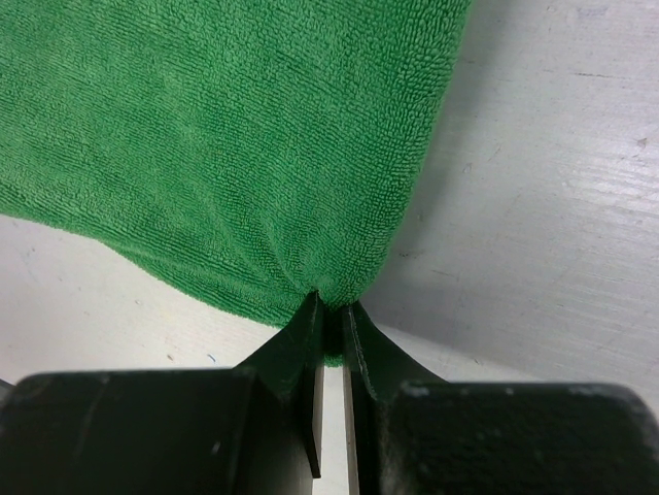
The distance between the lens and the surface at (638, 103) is 92 millimeters.
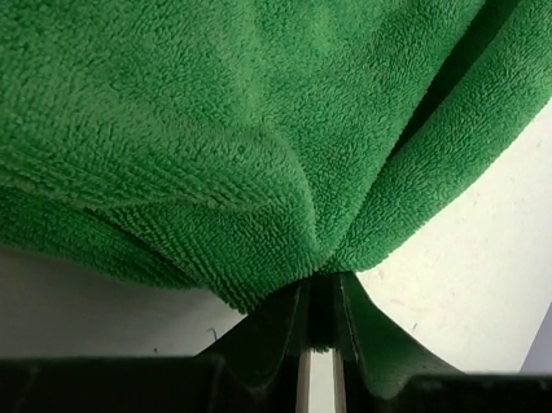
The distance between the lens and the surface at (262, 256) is 125 millimeters.
